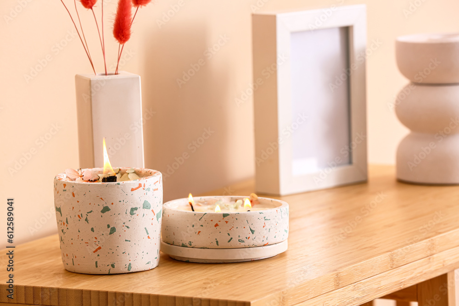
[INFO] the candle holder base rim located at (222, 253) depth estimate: 30.6 in
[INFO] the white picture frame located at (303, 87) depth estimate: 41.2 in
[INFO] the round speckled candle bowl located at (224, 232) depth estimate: 30.4 in
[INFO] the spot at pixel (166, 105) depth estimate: 40.0 in
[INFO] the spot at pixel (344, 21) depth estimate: 41.8 in
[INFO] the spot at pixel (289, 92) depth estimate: 40.2 in
